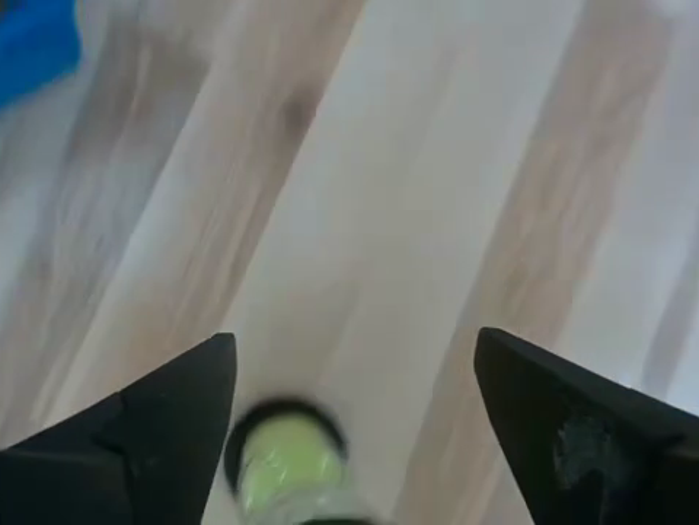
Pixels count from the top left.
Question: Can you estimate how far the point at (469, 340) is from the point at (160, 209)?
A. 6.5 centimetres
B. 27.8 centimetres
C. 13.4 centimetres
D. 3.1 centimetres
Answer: C

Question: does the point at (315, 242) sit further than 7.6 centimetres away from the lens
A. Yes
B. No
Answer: A

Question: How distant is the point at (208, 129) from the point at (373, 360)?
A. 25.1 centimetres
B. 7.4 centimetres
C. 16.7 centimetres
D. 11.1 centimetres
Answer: D

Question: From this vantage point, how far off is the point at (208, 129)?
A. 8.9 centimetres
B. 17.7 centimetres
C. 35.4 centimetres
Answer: B

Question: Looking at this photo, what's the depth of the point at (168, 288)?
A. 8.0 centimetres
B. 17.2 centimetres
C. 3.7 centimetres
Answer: B

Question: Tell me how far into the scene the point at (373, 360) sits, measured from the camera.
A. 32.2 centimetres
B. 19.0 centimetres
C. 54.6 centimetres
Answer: B

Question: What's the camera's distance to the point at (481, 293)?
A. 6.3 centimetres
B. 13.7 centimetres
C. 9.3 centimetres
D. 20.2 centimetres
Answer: D

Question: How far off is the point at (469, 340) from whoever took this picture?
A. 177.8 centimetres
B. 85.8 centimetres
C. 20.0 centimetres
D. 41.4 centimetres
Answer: C

